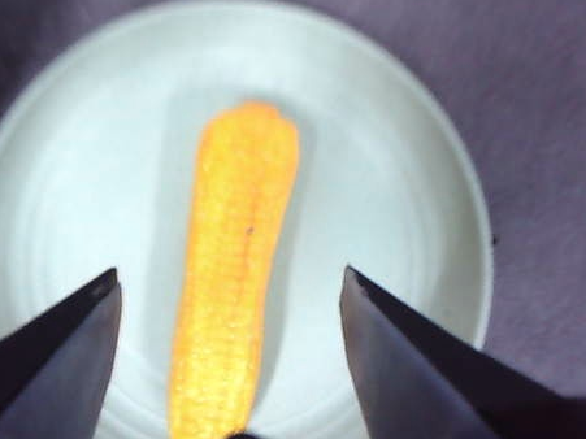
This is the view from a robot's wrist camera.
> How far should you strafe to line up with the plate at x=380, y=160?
Compared with the fingertips, the plate at x=380, y=160 sits off to the side by 0.06 meters to the right.
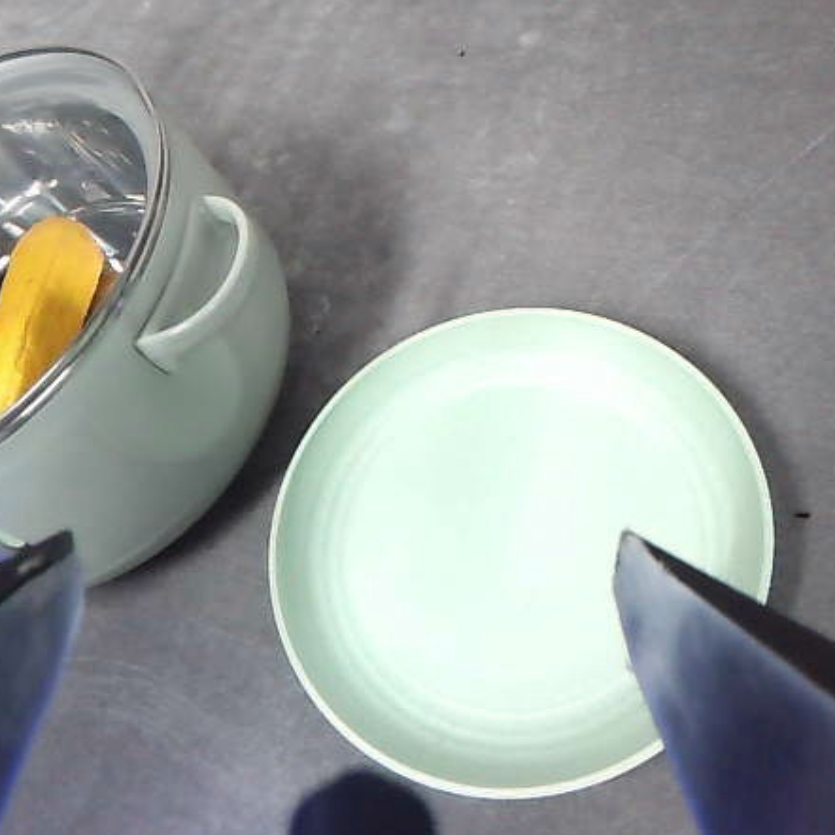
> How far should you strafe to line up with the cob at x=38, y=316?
Compared with the fingertips, the cob at x=38, y=316 sits off to the side by 0.15 meters to the left.
